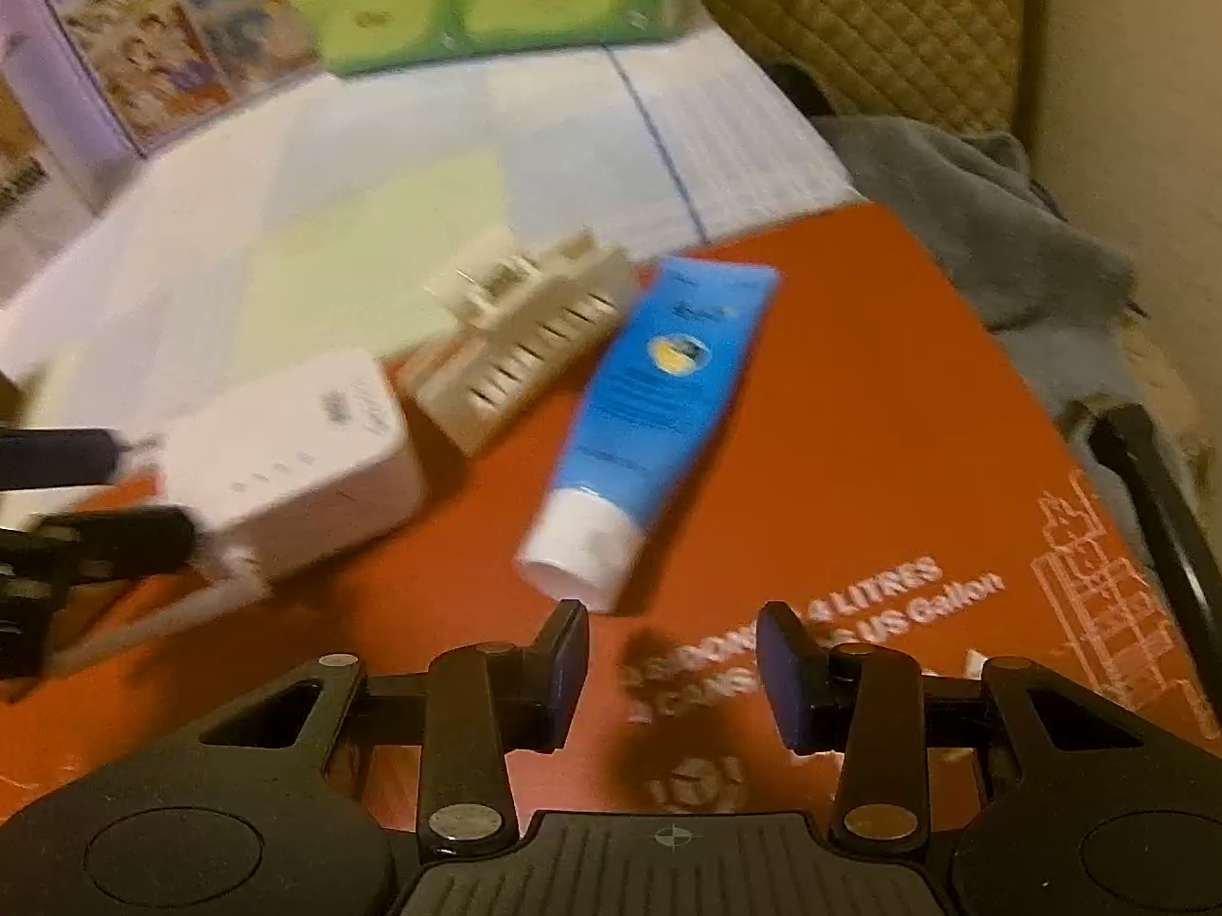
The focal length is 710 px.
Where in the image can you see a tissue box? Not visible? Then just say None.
None

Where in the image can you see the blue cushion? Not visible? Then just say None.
None

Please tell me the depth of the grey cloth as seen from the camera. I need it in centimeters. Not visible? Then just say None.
50.8

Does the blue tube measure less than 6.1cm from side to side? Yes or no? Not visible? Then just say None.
yes

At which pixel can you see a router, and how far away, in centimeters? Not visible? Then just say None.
column 294, row 446, 20.2cm

